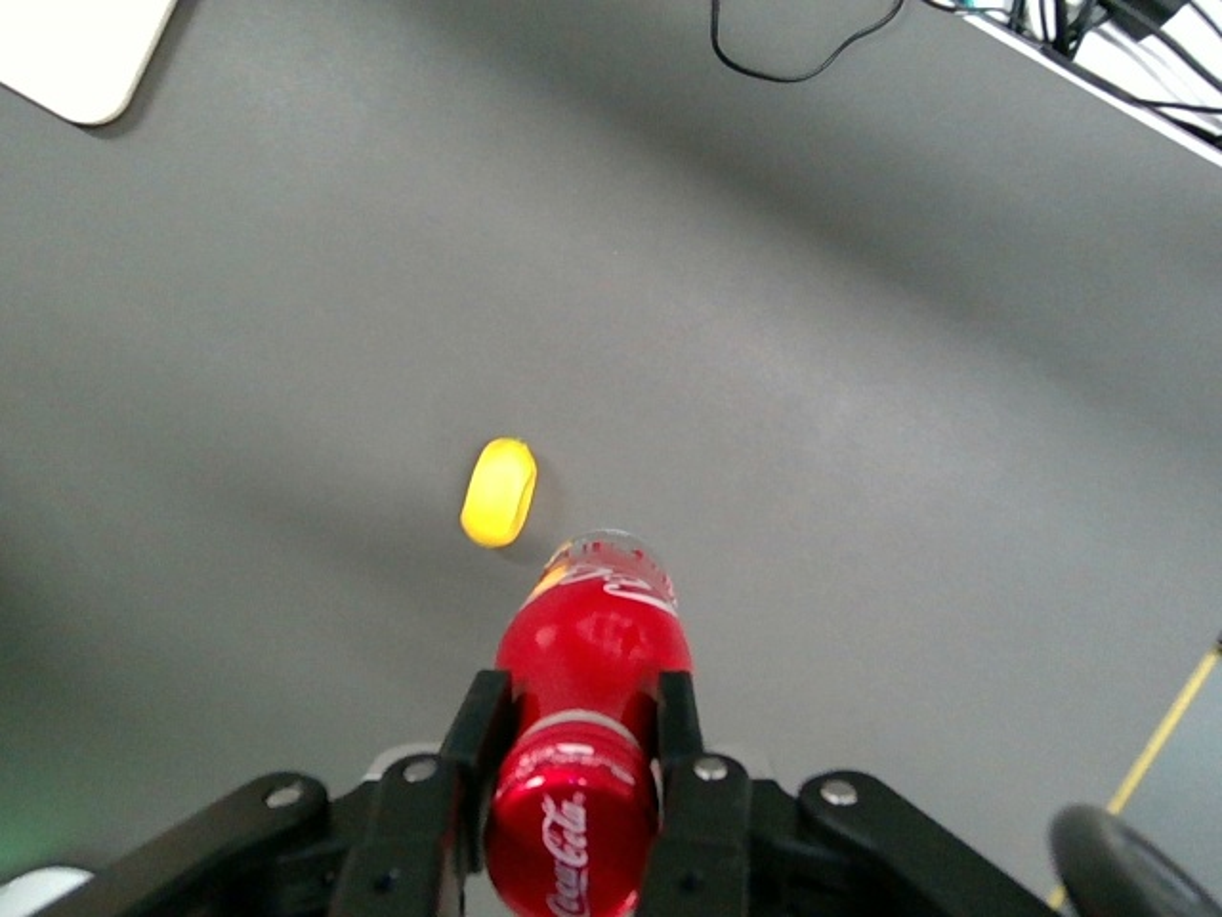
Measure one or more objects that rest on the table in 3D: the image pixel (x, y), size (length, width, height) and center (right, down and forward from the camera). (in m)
- yellow plastic object: [495, 511]; [0.079, 0.045, 0.047]; [-0.080, 0.025, 0.551] m

